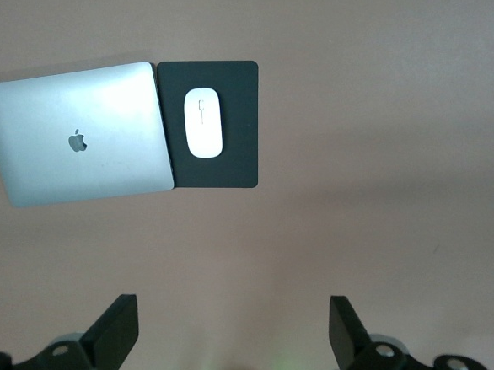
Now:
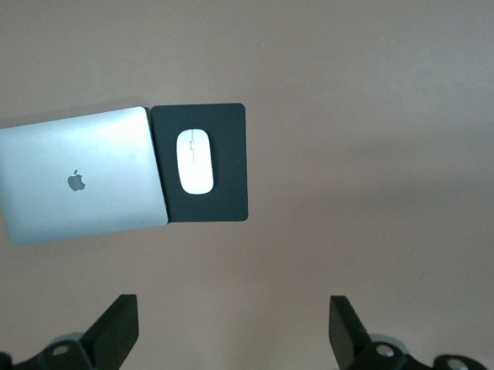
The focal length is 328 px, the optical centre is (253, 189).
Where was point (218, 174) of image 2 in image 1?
[228, 136]
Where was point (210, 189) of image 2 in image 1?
[218, 153]
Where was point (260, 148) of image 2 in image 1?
[272, 110]
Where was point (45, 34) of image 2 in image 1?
out of view
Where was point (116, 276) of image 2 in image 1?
[120, 242]
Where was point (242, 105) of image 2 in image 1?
[255, 63]
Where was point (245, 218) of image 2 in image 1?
[255, 185]
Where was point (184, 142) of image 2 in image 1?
[192, 102]
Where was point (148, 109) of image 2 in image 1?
[154, 64]
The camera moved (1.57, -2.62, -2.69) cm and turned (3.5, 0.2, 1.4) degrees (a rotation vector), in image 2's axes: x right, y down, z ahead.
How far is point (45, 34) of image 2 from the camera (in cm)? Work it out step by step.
In image 1: out of view, so can't triangulate
Depth by eye: about 54.3 cm
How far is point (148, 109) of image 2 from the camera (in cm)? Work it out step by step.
In image 1: (154, 64)
Lens distortion: small
Corrected for the turn = (154, 64) rotated by (-3.5, -0.2, -1.4) degrees = (152, 89)
Shift in y = 89 - 109 = -20 px
Pixels from centre = 89 - 189 = -100 px
Depth = (focal length * move down - pixels from centre * move ahead) / shift = (328 * (-2.62) - (-100) * (-2.69)) / (-20) = (-859.36 - 269) / (-20) = -1128.36 / (-20) = 56.4 cm
